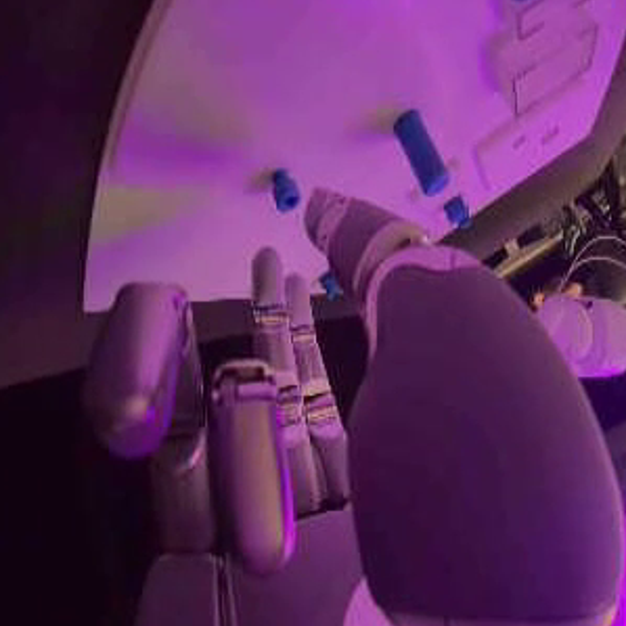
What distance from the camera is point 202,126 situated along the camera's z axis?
113mm

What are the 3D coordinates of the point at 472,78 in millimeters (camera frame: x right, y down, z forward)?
(91, -120, 134)

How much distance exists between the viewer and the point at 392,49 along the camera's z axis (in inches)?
4.29

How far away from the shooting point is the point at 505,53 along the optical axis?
114mm

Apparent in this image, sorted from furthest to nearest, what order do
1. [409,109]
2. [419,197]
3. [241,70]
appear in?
[419,197], [409,109], [241,70]

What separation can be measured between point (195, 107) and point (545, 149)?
33.7cm

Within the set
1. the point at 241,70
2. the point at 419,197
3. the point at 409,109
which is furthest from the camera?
the point at 419,197

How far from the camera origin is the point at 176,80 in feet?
0.30

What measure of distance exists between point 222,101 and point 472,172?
9.04 inches

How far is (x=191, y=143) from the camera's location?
118mm

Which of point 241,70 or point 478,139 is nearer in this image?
point 241,70

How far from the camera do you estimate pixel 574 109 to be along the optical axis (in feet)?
0.57

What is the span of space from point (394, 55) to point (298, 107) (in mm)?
50

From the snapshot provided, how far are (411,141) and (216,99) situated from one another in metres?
0.10

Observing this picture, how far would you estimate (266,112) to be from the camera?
0.12 metres

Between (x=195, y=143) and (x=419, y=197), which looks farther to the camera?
(x=419, y=197)

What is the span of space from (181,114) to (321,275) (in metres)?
0.22

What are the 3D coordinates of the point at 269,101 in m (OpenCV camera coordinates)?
(-0.023, -0.076, 0.117)

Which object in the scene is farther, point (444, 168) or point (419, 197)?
point (419, 197)

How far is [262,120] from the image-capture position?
0.410 feet

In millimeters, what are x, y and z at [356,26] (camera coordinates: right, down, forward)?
(13, -97, 96)

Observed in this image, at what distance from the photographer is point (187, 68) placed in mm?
89

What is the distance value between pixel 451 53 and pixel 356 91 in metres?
0.06
